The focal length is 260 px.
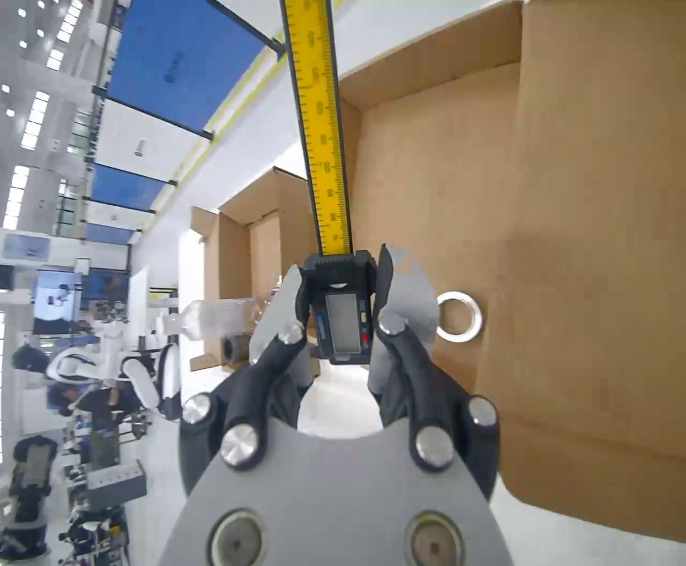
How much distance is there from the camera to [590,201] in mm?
156

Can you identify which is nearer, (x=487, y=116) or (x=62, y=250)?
(x=487, y=116)

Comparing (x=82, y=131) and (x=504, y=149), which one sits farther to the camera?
(x=82, y=131)

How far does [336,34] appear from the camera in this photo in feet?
5.189

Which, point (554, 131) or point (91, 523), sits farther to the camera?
point (91, 523)

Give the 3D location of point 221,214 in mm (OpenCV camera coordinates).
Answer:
(-249, -121, 529)

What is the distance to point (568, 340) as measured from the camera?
16.1 centimetres

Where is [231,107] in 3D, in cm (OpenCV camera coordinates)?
(-117.5, -176.0, 265.6)

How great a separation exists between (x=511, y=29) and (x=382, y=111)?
16.2 centimetres

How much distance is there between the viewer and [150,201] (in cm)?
459.4

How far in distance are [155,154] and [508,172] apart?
14.169 ft

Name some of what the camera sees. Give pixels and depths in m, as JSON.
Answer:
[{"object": "caliper", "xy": [321, 134], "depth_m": 0.099}]

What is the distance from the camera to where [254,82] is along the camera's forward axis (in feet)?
7.693

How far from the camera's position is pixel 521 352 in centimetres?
17.3

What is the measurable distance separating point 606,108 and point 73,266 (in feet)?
24.720

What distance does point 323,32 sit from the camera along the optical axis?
83mm

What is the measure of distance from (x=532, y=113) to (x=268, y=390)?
0.759 ft

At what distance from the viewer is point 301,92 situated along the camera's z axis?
92mm
